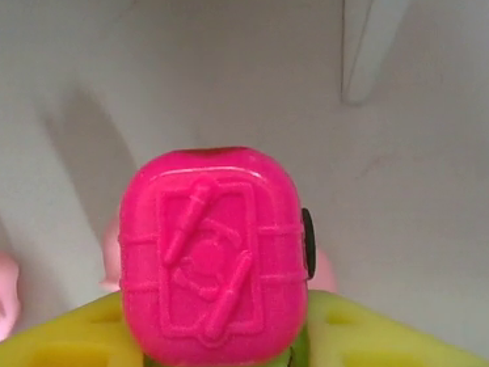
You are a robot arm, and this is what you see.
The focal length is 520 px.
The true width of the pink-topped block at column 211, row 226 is 0.025 m.
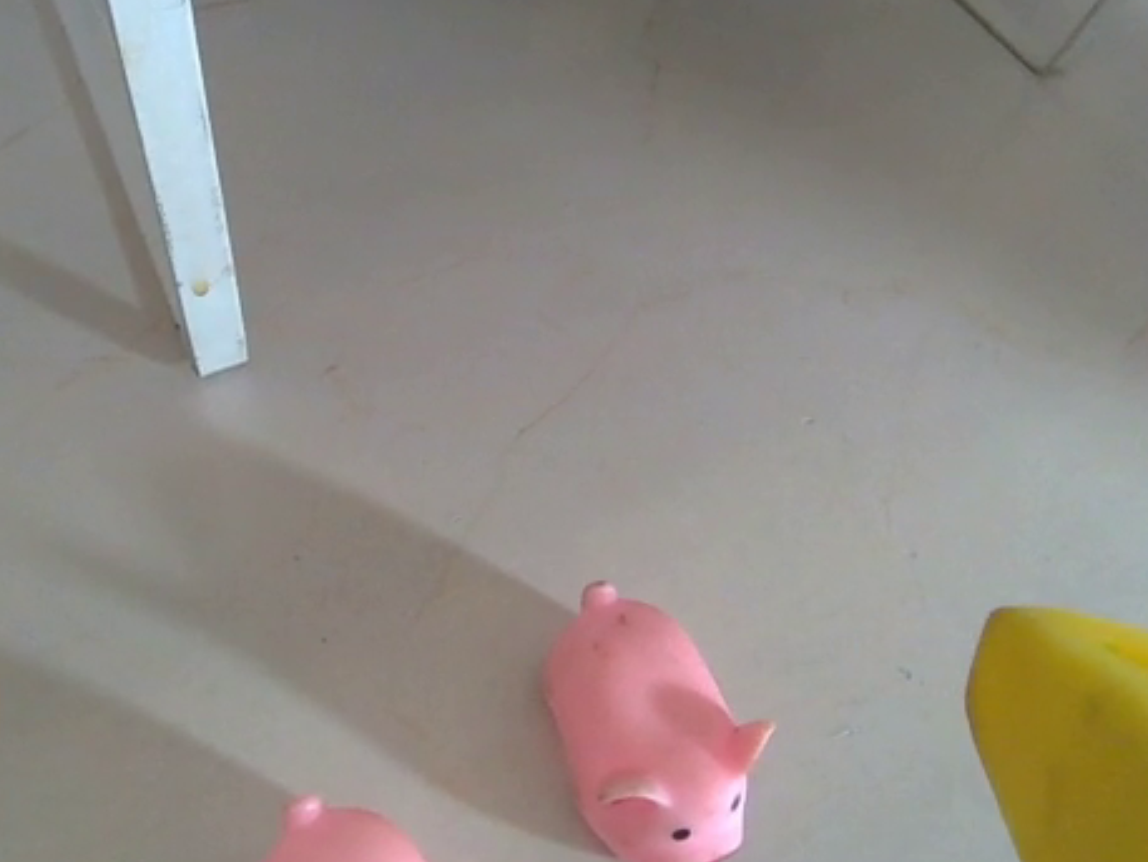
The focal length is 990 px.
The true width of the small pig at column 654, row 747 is 0.031 m.
